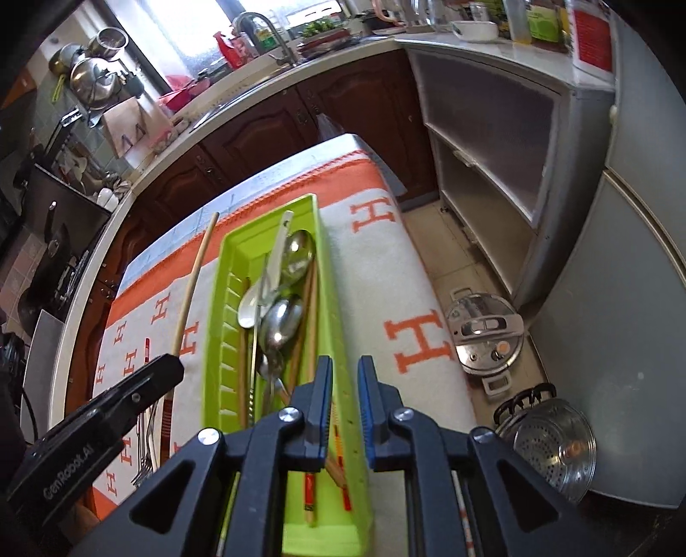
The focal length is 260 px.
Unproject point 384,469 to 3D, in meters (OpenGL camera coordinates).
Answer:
(0.012, -0.053, -0.067)

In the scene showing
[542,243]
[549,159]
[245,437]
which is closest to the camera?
[245,437]

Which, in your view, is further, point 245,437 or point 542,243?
point 542,243

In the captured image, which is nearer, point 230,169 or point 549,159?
point 549,159

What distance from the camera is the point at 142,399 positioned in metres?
0.093

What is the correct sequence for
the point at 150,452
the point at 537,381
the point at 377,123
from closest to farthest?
the point at 150,452
the point at 537,381
the point at 377,123

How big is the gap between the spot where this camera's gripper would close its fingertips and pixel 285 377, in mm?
95

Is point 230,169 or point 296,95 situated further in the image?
point 230,169

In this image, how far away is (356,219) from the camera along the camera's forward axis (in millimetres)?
273

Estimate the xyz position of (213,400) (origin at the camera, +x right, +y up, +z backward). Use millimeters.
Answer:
(-105, -85, -181)

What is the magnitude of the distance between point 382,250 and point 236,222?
9.72 inches

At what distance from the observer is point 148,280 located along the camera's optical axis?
413 mm

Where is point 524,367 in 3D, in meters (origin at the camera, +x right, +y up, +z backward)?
(0.544, -0.218, -0.633)

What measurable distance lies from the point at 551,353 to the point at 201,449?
0.766 meters

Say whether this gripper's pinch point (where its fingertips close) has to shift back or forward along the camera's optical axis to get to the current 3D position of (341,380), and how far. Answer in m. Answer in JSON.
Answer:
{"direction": "forward", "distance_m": 0.033}

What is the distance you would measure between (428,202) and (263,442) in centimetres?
118.7

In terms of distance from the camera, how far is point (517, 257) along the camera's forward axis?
1.900 feet

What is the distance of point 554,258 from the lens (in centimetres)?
45.4

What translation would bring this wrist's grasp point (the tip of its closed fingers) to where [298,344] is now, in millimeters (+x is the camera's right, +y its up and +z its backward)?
(-39, -5, -84)

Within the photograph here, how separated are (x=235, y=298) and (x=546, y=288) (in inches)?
29.64

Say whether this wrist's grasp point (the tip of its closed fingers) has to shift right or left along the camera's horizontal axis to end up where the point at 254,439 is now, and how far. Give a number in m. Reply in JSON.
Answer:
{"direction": "left", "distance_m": 0.028}

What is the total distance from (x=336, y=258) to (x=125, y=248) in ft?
2.768

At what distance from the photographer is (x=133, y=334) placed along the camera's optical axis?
34.9 cm

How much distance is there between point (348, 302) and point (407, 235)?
91mm

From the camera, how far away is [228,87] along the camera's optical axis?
2.919ft

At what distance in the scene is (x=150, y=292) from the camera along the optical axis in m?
0.387

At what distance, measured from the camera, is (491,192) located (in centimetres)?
58.1
